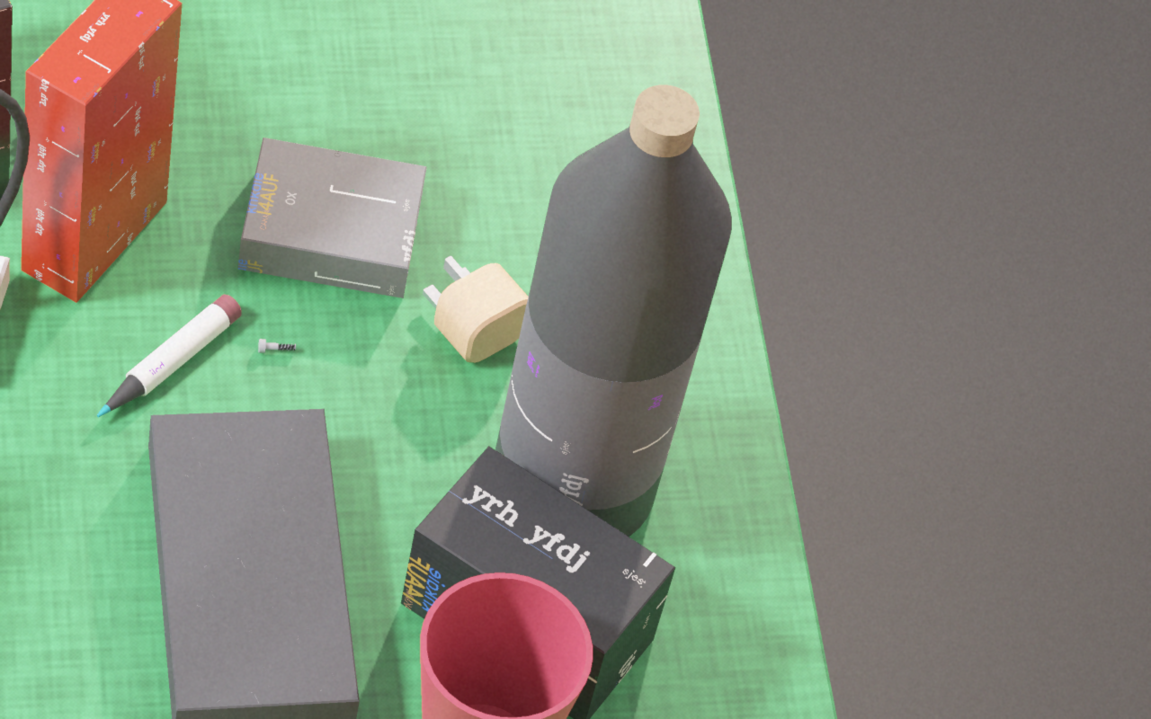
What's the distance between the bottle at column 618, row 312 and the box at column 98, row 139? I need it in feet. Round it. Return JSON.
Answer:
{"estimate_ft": 1}
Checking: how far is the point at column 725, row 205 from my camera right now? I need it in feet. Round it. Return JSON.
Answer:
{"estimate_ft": 6}
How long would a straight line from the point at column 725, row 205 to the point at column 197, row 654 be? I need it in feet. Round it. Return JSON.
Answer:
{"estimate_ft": 1}
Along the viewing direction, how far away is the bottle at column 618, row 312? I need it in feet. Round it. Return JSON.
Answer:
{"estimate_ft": 6}
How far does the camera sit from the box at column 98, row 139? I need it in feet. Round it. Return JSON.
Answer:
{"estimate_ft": 6}
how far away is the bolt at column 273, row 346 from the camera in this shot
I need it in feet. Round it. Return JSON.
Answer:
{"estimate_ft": 6}
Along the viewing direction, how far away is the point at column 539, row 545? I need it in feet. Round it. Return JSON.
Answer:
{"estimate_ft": 6}
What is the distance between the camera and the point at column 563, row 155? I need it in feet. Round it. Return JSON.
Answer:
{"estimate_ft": 7}
